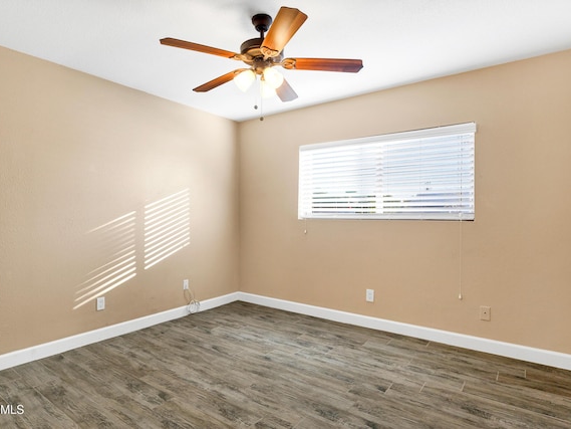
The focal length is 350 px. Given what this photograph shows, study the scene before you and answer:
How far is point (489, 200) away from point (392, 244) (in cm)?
92

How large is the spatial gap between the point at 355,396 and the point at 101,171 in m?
2.83

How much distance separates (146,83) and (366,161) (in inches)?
92.0

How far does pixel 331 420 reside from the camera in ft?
6.57

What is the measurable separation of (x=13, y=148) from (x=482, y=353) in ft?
13.5

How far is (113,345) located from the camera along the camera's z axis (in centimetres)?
303

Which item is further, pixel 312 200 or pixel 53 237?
pixel 312 200

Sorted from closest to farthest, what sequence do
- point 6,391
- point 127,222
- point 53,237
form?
point 6,391 → point 53,237 → point 127,222

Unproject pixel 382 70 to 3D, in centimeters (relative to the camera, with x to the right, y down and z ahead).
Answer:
(85, -125, 306)

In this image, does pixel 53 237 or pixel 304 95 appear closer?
pixel 53 237

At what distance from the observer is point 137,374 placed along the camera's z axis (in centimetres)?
249

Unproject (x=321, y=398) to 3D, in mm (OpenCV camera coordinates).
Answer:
(230, 1182, 2236)

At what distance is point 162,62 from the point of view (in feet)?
9.35

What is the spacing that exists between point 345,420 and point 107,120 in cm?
314

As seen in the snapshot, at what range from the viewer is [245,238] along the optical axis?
15.2 feet

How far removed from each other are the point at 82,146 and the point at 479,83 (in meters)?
3.51

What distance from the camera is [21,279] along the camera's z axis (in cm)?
264

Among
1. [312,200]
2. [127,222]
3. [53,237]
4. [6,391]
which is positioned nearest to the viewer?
[6,391]

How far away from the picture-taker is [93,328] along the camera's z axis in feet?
10.1

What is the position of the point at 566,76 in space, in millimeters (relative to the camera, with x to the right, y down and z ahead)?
(2141, -1049, 2716)

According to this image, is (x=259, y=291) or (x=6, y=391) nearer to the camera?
(x=6, y=391)

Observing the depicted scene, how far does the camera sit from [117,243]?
10.8 ft

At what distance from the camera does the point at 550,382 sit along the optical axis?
8.15 feet
